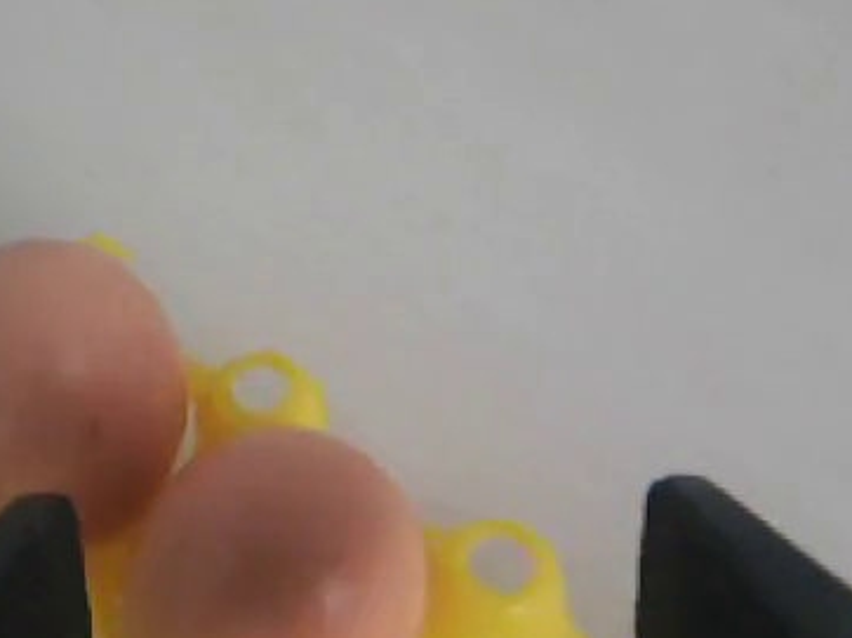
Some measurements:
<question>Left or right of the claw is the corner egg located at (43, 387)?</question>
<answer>left</answer>
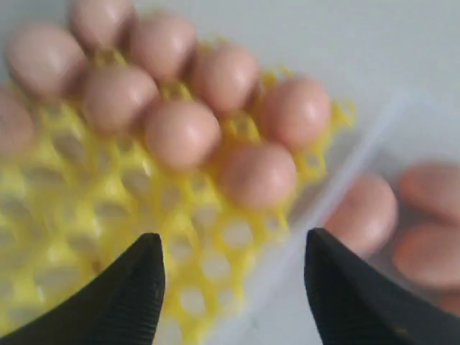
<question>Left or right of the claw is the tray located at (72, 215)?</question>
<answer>left</answer>
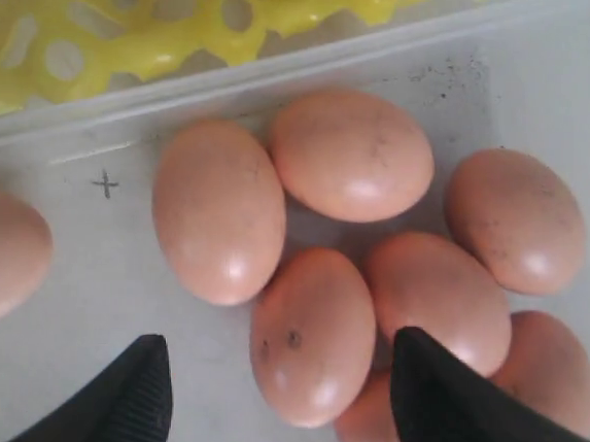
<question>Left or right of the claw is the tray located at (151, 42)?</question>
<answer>left</answer>
